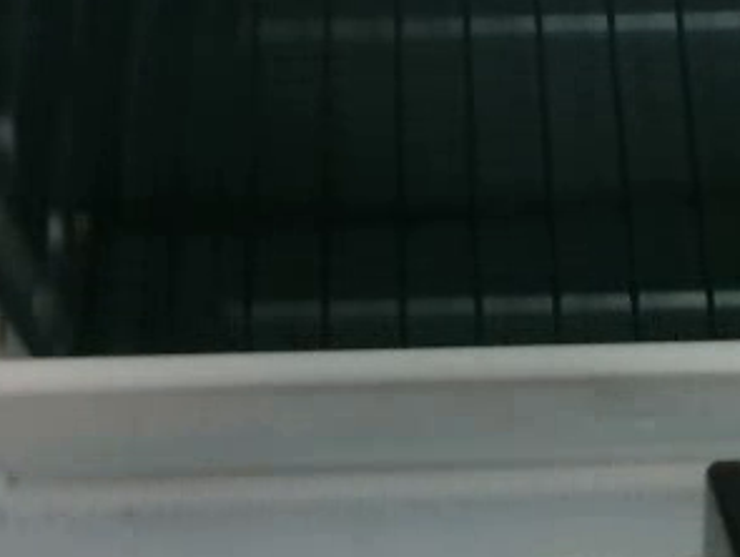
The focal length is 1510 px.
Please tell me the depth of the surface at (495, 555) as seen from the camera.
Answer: Somewhere near 45.1 centimeters.
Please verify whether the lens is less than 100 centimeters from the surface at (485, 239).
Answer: Yes.
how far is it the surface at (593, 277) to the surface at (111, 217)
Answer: 14.9 centimeters or so.
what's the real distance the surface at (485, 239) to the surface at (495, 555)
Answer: About 9.7 centimeters apart.
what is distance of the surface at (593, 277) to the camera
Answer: About 46.3 centimeters from the camera.
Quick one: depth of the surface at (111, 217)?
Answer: The surface at (111, 217) sits about 47.7 centimeters away.
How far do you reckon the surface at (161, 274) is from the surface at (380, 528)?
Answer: 10.2 centimeters or so.
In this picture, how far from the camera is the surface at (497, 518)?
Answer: It's about 45.6 centimeters away.
